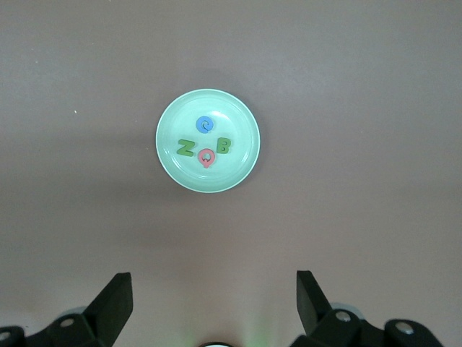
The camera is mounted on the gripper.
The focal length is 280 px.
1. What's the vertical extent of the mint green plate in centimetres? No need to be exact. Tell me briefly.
In this pose, the height of the mint green plate is 2 centimetres.
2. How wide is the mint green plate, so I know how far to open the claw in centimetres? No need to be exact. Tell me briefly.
The width across the mint green plate works out to 20 centimetres.
